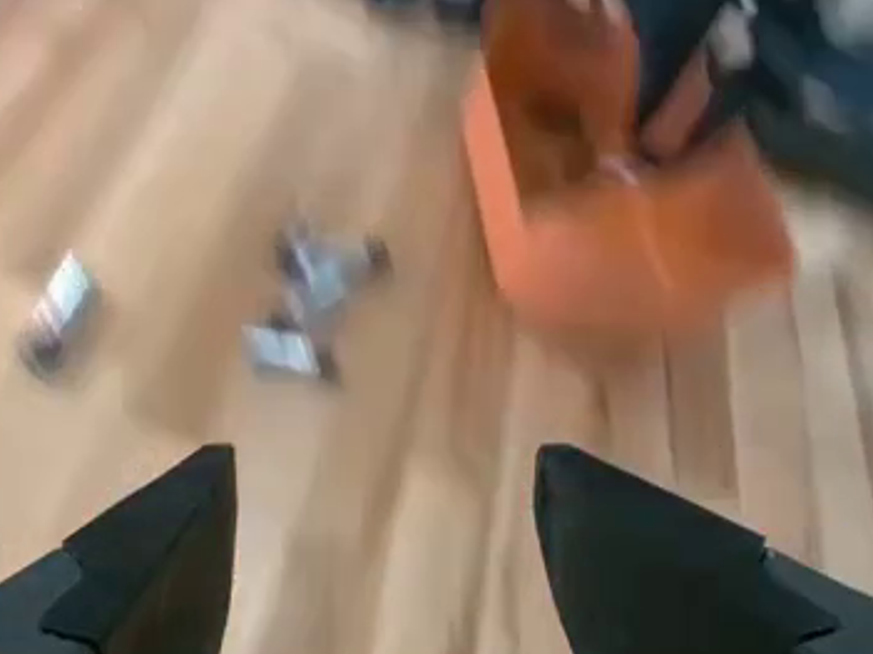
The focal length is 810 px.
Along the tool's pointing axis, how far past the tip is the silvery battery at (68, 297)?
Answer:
About 9.8 in
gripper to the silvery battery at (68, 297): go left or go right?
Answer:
Left
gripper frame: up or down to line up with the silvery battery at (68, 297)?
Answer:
Down
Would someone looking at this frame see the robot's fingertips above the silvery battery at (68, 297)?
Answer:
No
